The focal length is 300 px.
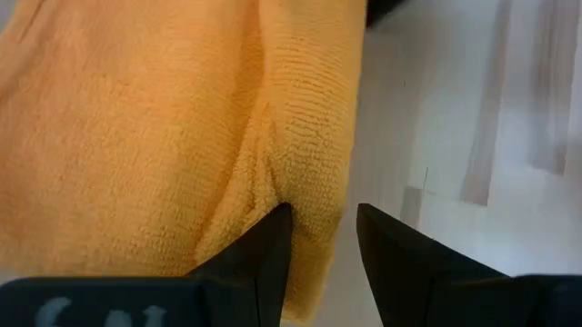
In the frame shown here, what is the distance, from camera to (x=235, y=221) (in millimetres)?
101

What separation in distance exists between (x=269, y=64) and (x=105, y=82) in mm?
58

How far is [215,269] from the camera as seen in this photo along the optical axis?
0.199 feet

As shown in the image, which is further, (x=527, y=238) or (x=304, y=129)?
(x=527, y=238)

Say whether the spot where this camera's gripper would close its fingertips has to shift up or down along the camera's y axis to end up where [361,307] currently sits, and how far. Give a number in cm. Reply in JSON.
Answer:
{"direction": "down", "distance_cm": 3.2}

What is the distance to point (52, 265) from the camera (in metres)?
0.09

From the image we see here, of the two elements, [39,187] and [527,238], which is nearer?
[39,187]

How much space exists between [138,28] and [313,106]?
0.07 metres

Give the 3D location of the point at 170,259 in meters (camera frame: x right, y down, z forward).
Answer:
(-0.041, 0.031, 0.097)

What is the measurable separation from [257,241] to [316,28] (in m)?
0.07

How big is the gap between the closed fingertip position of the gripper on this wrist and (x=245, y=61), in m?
0.07

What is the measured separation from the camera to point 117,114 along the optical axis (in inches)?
3.99

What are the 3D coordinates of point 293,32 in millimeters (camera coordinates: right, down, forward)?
(0, -47, 102)

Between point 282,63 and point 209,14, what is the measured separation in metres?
0.04

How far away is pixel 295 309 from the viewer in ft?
0.34

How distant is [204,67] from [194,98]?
13 millimetres

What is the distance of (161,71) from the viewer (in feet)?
0.35

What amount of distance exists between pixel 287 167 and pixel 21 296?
7.3 cm

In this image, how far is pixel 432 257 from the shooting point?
0.213 ft

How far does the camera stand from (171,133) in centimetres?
10.2

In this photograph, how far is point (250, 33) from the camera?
4.66 inches

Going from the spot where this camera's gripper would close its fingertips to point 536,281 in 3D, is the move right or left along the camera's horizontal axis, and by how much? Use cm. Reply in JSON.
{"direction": "right", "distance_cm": 1.9}

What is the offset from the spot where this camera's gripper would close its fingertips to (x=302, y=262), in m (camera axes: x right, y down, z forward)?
(-0.007, 0.015, -0.006)

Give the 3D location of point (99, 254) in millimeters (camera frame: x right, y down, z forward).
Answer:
(-62, 28, 93)
